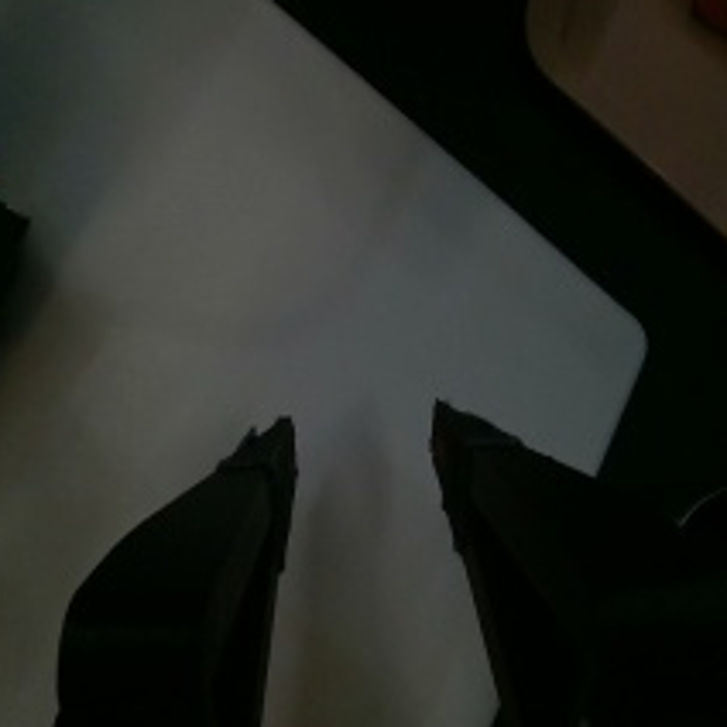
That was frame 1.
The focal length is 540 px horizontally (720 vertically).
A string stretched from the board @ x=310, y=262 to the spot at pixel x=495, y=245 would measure 0.064 m.
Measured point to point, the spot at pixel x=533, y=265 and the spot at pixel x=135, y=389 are 0.138 m apart.
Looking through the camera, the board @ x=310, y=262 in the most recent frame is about 0.181 m away.
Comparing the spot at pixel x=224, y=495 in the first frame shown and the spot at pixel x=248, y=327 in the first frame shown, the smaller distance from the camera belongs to the spot at pixel x=224, y=495 in the first frame shown.
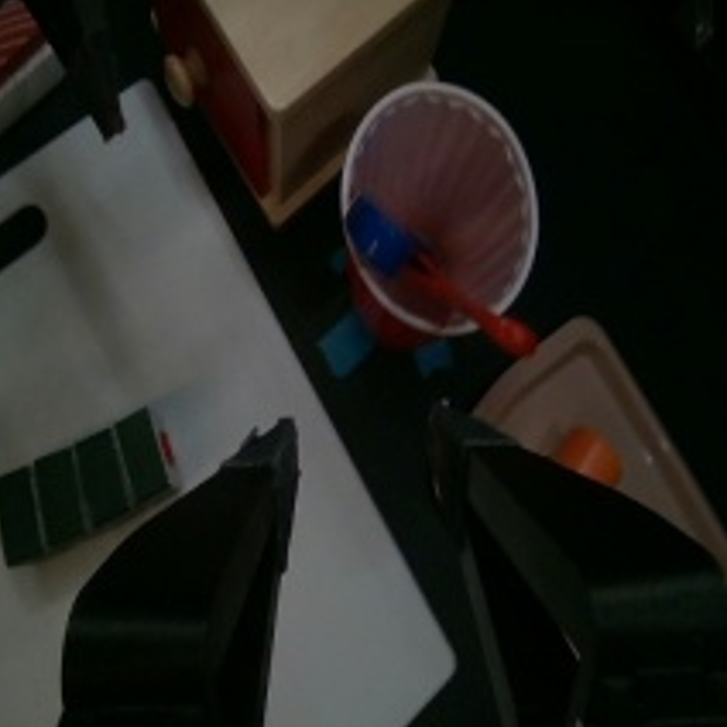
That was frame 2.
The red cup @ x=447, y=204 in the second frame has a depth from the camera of 0.317 m.
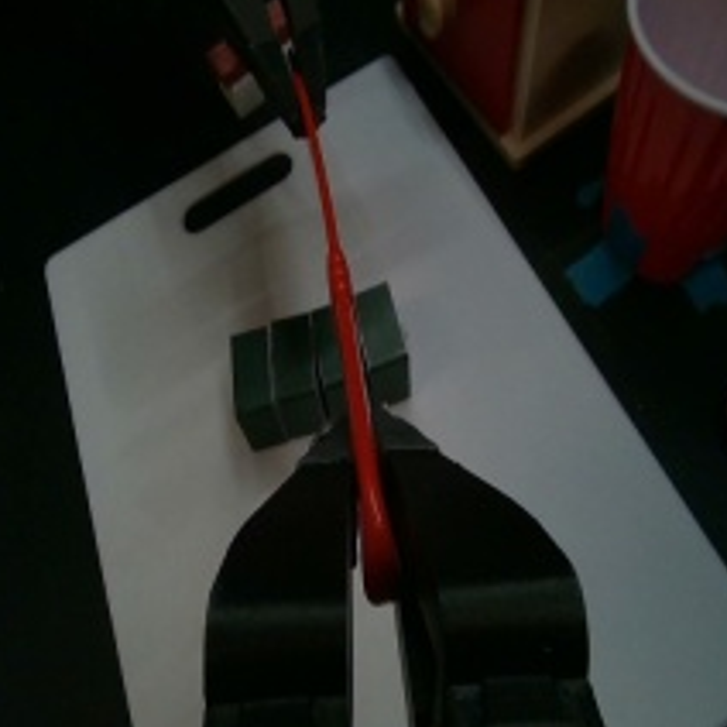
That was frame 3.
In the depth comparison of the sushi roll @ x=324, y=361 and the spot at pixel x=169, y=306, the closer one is the sushi roll @ x=324, y=361.
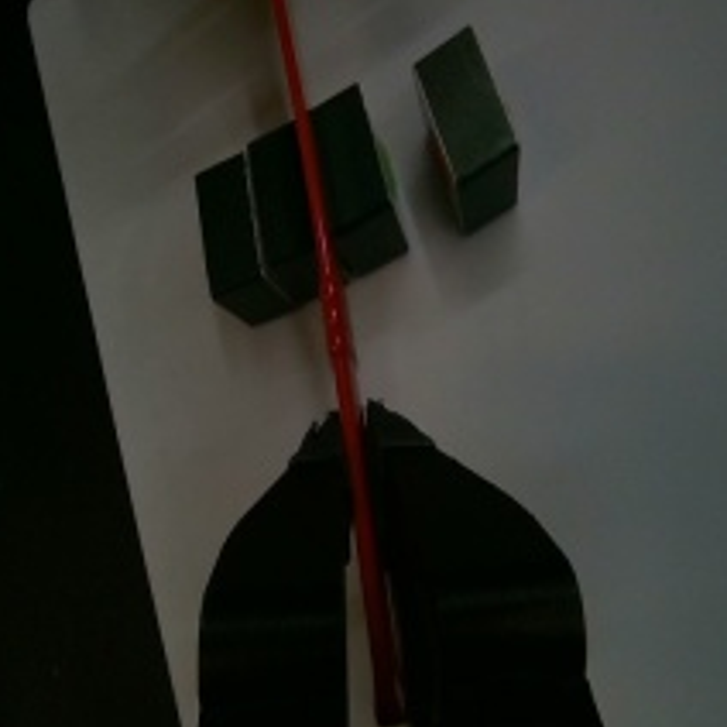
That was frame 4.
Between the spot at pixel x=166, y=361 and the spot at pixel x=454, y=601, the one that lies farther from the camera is the spot at pixel x=166, y=361.
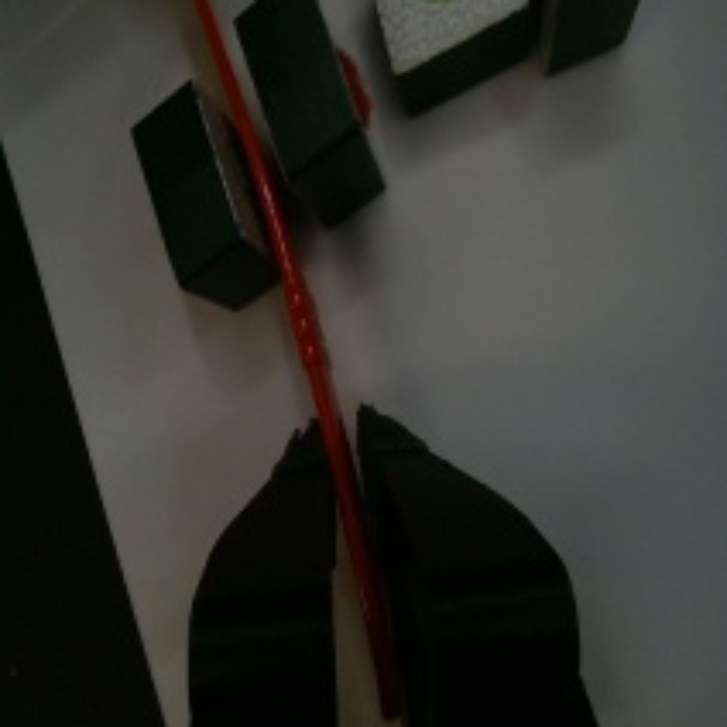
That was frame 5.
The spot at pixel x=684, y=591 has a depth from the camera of 0.132 m.
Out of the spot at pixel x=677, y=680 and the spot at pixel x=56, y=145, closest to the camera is the spot at pixel x=677, y=680.
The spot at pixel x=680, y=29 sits 0.140 m from the camera.
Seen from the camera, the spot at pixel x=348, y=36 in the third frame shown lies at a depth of 0.400 m.
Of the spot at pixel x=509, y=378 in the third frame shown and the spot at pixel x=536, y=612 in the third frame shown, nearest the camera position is the spot at pixel x=536, y=612 in the third frame shown.
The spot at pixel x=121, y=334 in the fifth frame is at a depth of 0.167 m.
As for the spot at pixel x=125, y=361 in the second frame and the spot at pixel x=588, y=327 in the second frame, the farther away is the spot at pixel x=588, y=327 in the second frame.
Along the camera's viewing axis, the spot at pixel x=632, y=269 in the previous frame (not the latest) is 0.186 m out.
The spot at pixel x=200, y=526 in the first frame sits 0.089 m from the camera.
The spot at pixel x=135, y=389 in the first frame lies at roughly 0.171 m from the camera.
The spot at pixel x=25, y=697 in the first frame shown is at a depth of 0.157 m.
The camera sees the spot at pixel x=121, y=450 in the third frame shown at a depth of 0.298 m.
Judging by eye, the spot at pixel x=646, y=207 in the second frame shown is 0.410 m from the camera.
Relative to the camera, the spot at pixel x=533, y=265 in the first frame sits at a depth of 0.189 m.
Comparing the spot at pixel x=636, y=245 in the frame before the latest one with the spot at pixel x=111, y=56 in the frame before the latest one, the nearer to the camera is the spot at pixel x=636, y=245 in the frame before the latest one.
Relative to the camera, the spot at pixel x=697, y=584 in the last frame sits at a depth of 0.132 m.
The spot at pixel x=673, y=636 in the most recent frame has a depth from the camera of 0.132 m.
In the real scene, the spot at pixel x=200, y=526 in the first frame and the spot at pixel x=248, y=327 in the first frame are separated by 0.092 m, point to point.
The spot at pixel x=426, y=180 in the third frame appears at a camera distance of 0.343 m.
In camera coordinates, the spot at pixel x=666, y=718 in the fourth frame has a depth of 0.165 m.
